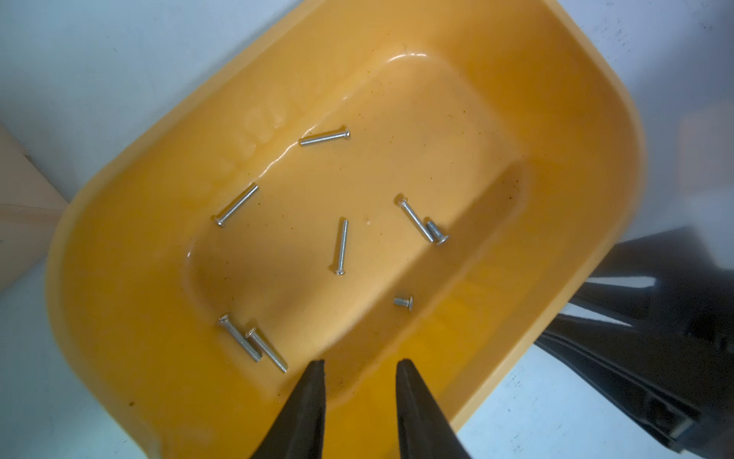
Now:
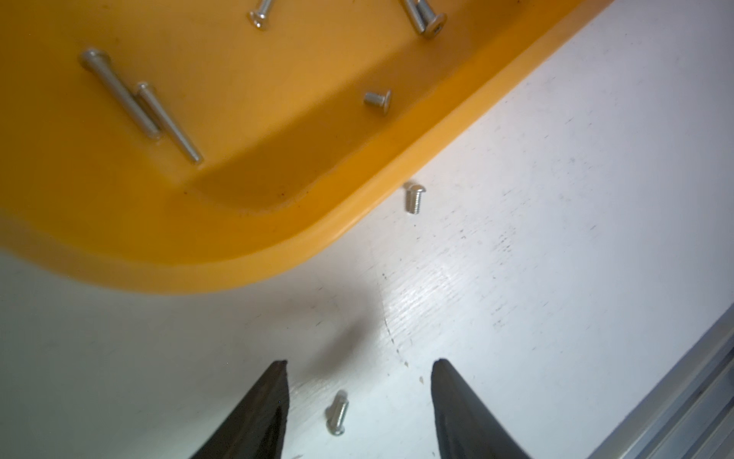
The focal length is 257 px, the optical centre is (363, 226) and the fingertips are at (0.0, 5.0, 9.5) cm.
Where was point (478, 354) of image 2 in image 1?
out of view
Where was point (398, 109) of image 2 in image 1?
[421, 304]
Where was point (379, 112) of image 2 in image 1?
[406, 310]
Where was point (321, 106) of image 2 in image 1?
[366, 313]
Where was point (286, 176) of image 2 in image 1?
[345, 368]
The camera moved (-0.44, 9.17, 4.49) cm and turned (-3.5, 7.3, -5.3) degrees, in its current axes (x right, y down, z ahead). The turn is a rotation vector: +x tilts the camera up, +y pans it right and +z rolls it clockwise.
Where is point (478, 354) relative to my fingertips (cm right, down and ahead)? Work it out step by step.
Match in image 1: out of view, so can't triangulate
Depth by eye ≈ 14.0 cm
Right of the camera ≈ 6.3 cm
Down from the camera ≈ 6.6 cm
From the fingertips = (right, down, depth) - fingertips = (6.3, 6.6, 14.0) - (0.0, 5.0, 9.5) = (6.3, 1.6, 4.5) cm
If I closed now, would that point be between the fingertips? no
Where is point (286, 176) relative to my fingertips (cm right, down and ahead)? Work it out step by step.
Match in image 1: (345, 368)
Lens distortion: small, but non-square pixels can throw off triangulation
Depth by eye ≈ 11.5 cm
Right of the camera = (x - centre x) * depth / focal length = (286 - 363) * 11.5 / 257 = -3.4 cm
Down from the camera = (y - centre y) * depth / focal length = (176 - 226) * 11.5 / 257 = -2.2 cm
From the fingertips = (right, down, depth) - fingertips = (-3.4, -2.2, 11.5) - (0.0, 5.0, 9.5) = (-3.4, -7.2, 2.0) cm
If I closed now, would that point be between the fingertips? no
